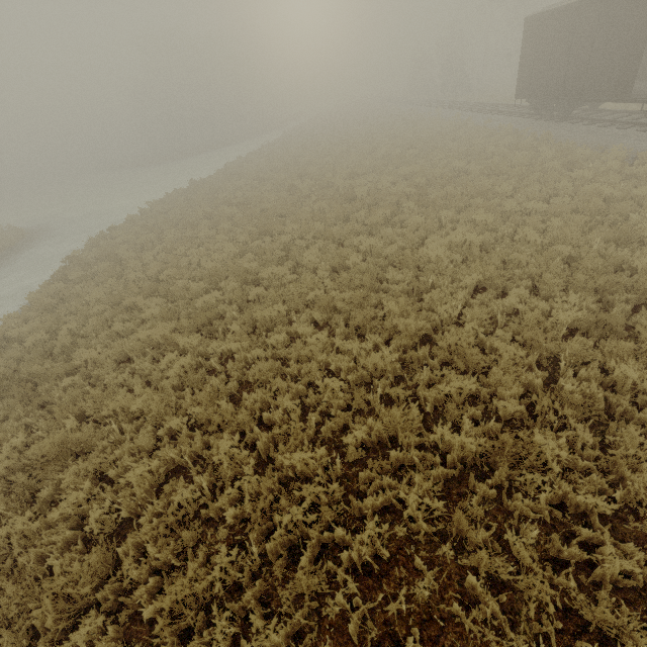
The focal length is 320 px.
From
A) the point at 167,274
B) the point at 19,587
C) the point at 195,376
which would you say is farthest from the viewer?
the point at 167,274

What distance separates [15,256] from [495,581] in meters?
28.4

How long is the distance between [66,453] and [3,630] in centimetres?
278

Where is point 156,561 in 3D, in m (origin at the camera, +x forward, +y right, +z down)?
(4.30, -2.23, 3.17)

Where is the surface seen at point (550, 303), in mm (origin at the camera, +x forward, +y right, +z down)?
(6770, 4749, -413)

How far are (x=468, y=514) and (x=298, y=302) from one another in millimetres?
6029

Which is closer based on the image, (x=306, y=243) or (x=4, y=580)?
(x=4, y=580)

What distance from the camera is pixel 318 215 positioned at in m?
13.3

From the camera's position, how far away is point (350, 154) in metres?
23.8

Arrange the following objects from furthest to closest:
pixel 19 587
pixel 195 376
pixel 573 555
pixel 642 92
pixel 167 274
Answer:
pixel 642 92, pixel 167 274, pixel 195 376, pixel 19 587, pixel 573 555

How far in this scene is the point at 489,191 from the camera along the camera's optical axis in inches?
478

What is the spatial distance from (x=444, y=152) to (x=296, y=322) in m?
15.4

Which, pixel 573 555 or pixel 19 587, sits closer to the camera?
pixel 573 555

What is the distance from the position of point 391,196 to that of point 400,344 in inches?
349

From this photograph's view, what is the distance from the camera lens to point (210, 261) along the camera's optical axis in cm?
1272

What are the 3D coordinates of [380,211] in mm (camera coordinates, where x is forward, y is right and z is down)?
(12398, 2189, -4281)

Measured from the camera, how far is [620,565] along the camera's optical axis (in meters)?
3.42

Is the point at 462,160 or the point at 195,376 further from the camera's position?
the point at 462,160

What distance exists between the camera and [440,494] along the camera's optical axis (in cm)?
453

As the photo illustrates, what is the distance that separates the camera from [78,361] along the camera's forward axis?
8039 mm

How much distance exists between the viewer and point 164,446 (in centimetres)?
601
